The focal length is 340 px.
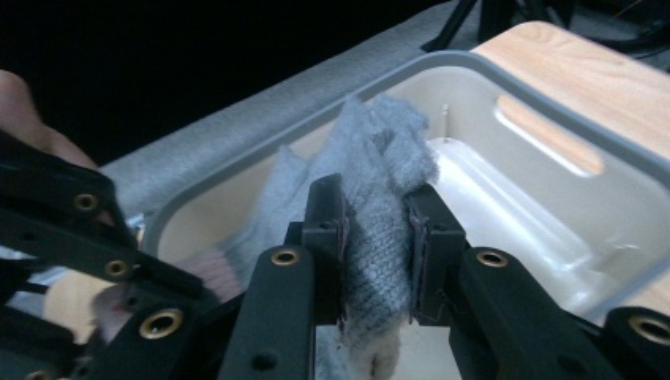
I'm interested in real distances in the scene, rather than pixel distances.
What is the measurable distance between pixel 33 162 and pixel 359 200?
9.0 centimetres

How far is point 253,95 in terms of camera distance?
1.333m

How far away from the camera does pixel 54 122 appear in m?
1.074

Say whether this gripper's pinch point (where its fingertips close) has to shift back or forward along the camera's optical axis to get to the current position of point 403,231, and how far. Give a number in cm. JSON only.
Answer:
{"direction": "back", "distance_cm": 2.2}

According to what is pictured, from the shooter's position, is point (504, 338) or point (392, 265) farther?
point (392, 265)

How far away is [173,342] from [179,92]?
4.257ft

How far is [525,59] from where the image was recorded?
1.190ft

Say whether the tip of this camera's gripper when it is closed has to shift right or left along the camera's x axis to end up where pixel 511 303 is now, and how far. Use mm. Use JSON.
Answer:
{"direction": "right", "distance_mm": 21}

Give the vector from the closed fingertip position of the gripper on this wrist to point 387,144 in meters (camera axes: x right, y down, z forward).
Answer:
(0.009, -0.021, 0.001)

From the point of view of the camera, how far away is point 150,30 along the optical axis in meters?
1.023

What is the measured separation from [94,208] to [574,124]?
236mm

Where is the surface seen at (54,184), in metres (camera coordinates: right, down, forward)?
(-0.078, -0.001, 0.095)

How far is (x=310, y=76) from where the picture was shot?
133.0 centimetres

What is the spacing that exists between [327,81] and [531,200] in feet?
3.688

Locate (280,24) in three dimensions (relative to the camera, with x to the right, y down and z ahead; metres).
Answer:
(-0.187, -0.572, 1.188)

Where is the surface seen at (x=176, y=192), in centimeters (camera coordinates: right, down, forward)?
(-10.9, 0.2, 23.6)

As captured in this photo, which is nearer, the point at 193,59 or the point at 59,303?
the point at 59,303

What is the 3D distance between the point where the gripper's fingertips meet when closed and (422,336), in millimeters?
153

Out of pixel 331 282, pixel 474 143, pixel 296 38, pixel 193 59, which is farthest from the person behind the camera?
pixel 296 38

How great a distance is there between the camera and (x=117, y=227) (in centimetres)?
10.9

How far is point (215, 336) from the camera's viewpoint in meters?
0.062

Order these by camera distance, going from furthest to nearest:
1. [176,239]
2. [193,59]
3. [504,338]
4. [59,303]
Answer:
[193,59] > [59,303] > [176,239] > [504,338]

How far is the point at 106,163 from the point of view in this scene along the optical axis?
1.257 meters

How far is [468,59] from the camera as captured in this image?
24.9 centimetres

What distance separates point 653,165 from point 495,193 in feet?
0.354

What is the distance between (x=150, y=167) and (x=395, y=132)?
4.216 ft

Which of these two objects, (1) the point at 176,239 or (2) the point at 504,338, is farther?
(1) the point at 176,239
